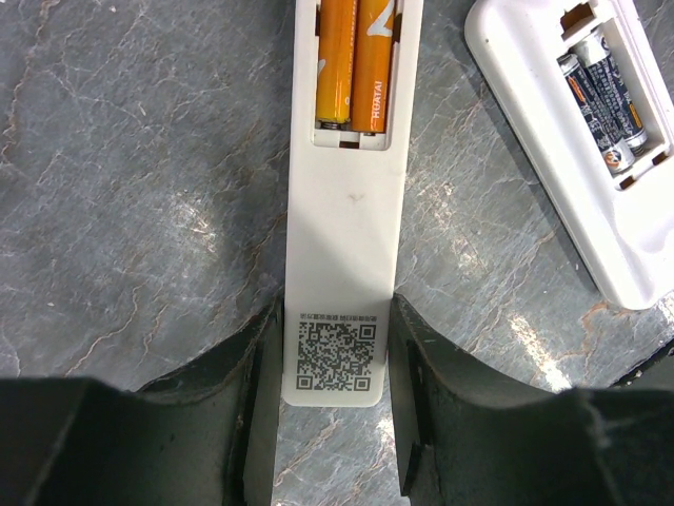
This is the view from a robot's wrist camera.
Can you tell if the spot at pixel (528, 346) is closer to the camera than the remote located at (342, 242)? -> No.
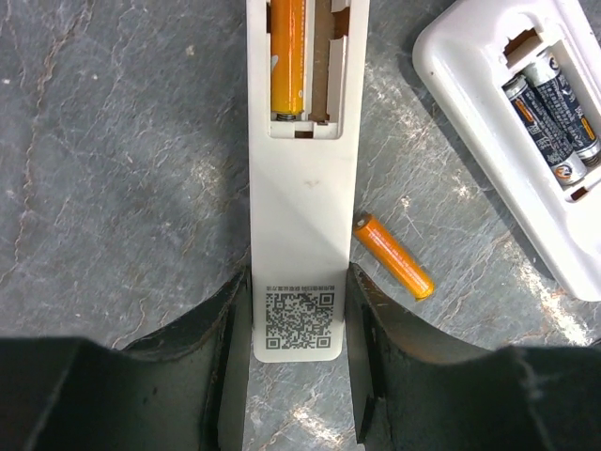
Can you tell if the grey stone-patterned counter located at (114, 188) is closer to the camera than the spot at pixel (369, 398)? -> No.
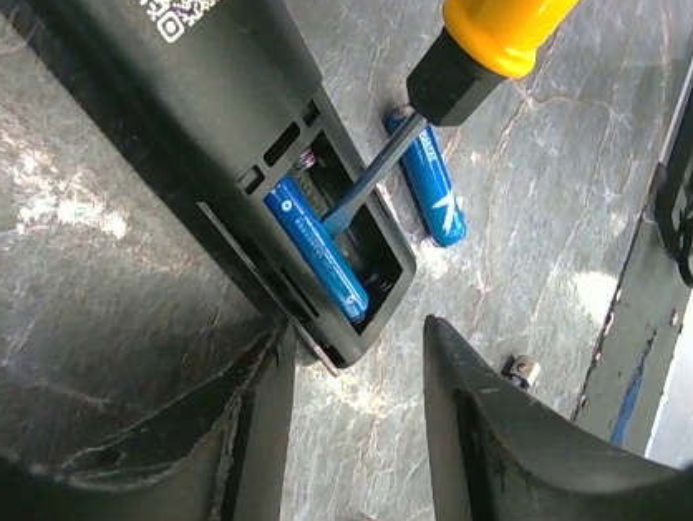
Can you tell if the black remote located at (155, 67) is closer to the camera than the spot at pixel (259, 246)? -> Yes.
